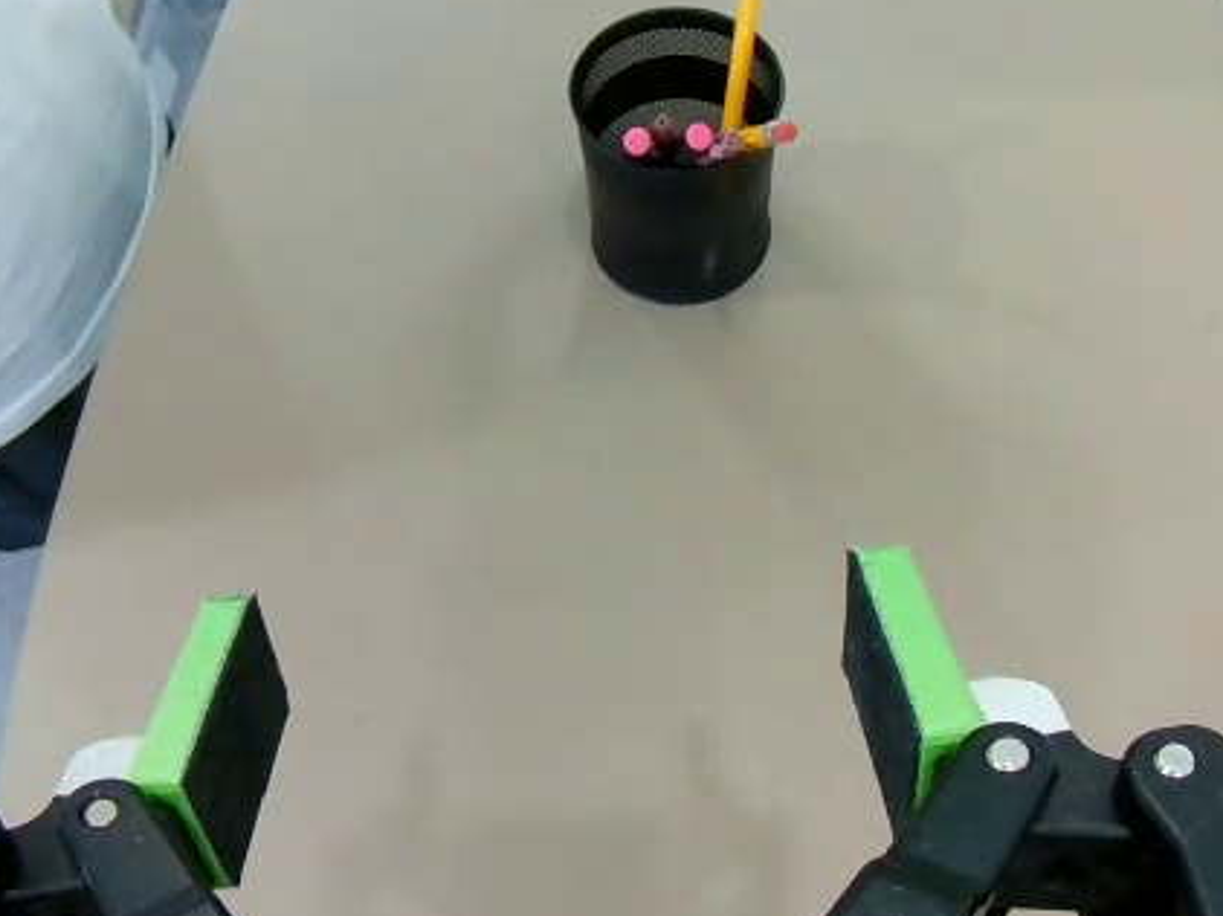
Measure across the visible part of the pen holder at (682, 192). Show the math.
Physical size ≈ 12.5 cm
Opposite edges: (653, 9), (697, 302)
Size in pixels = √((697 - 653)² + (302 - 9)²) = 296 px
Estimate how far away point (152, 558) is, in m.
0.431
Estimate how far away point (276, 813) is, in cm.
37.2
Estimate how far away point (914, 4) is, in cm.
53.0
